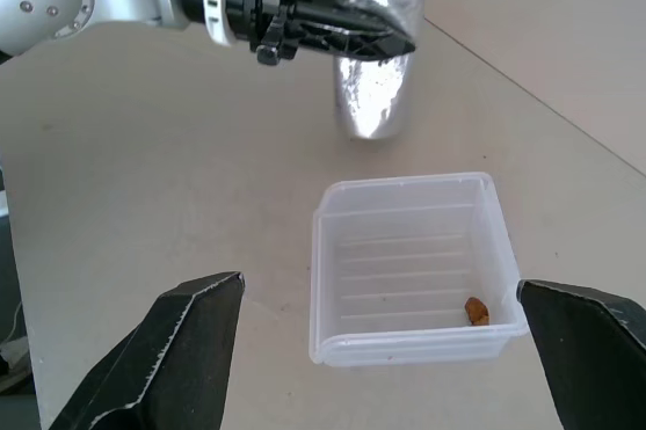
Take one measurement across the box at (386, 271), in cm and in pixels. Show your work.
Real size: about 11.3 cm
Opposite edges: (311, 276), (517, 263)
Apparent size = sqrt((517 - 311)^2 + (276 - 263)^2) = 206 px
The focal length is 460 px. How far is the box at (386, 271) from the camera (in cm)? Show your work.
Depth = focal length * real size / apparent size = 460 * 11.3 / 206 = 25.2 cm
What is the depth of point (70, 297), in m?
0.28
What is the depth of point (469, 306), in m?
0.26
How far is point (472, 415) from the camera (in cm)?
22.7
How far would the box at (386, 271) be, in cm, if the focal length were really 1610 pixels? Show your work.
Depth = focal length * real size / apparent size = 1610 * 11.3 / 206 = 88.3 cm
